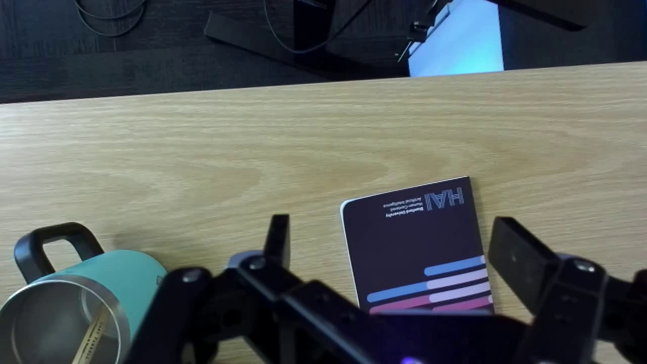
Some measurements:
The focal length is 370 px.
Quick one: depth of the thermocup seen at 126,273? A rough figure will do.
The camera is 0.30 m from the thermocup seen at 126,273.
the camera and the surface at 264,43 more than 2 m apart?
no
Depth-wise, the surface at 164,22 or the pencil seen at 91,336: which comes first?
Should be the pencil seen at 91,336.
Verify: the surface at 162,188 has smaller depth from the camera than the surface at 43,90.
yes
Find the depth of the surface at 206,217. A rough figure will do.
It's about 0.36 m away.
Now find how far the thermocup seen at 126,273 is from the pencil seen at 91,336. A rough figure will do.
About 0.05 m.
